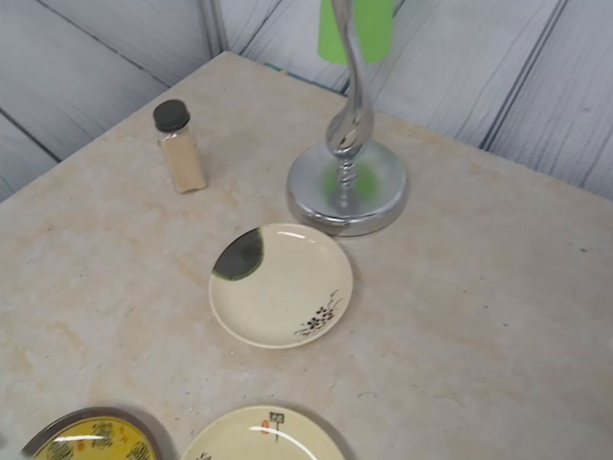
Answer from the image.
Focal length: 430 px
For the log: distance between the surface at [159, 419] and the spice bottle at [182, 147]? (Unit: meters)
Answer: 0.290 meters
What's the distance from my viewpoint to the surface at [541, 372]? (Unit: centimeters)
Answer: 39.6 centimeters
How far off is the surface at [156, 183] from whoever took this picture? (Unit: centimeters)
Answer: 57.1 centimeters
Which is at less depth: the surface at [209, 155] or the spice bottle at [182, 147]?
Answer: the spice bottle at [182, 147]
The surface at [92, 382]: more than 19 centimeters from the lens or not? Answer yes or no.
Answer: yes
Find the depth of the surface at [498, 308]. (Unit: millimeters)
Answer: 437 millimeters
